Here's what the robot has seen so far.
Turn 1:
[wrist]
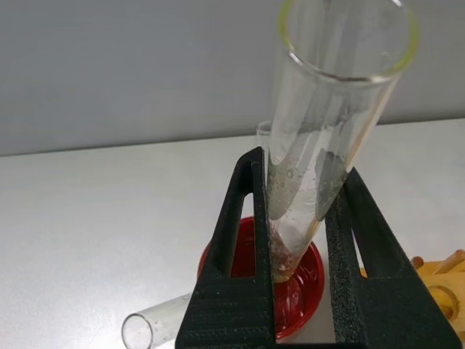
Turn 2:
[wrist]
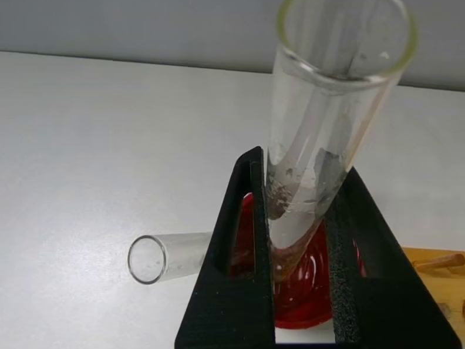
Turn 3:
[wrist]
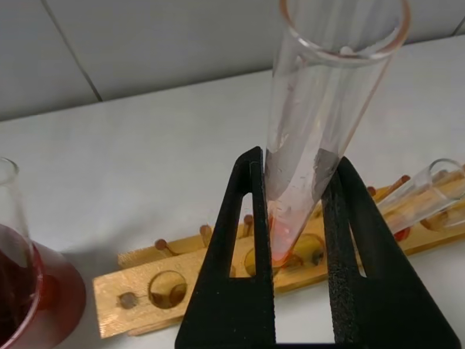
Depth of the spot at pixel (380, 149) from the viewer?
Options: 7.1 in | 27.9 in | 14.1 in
14.1 in
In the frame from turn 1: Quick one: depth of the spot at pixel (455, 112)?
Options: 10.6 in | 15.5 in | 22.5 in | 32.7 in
15.5 in
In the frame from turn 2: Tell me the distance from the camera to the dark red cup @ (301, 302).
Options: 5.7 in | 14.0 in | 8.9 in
8.9 in
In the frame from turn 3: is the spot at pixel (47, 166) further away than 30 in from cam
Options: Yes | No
No
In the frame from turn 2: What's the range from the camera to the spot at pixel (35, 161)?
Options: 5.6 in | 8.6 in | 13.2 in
13.2 in
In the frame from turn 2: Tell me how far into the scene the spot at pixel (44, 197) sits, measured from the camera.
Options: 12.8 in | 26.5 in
12.8 in
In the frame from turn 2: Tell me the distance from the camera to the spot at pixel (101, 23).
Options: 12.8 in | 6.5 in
12.8 in
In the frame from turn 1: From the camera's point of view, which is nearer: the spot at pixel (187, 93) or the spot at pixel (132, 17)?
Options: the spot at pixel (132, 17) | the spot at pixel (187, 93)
the spot at pixel (132, 17)
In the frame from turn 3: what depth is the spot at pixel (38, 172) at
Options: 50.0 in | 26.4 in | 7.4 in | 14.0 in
14.0 in
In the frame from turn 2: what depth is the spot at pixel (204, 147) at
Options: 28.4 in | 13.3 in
13.3 in
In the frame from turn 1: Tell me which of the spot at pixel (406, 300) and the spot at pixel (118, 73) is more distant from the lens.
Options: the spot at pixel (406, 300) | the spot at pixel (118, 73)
the spot at pixel (118, 73)
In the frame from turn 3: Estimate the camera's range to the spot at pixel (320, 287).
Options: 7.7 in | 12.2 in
12.2 in
